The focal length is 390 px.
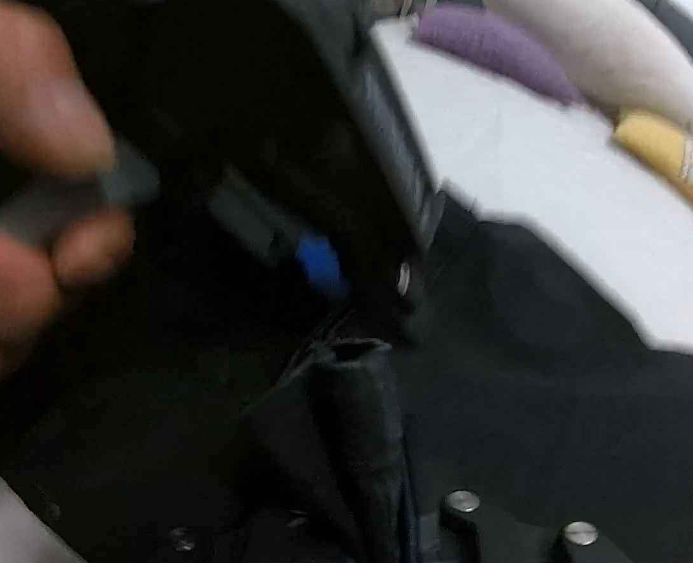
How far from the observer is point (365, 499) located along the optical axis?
7.2cm

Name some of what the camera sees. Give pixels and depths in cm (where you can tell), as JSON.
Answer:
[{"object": "long white pillow", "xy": [602, 37]}, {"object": "purple cushion", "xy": [493, 50], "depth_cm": 58.5}, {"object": "yellow cushion", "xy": [685, 171]}, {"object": "pants", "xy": [563, 394]}]

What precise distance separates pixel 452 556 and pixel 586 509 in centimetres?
10.6

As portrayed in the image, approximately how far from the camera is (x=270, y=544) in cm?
6.7

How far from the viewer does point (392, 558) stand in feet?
0.225

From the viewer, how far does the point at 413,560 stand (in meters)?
0.065

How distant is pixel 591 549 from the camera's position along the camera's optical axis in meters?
0.054

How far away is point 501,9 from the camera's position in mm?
819

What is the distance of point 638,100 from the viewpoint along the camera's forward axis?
0.746 m

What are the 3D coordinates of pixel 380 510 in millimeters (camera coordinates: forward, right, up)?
(71, 7, -48)

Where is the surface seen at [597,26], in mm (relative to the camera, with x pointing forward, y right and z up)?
(715, 645, 708)

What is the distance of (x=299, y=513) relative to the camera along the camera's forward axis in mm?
79
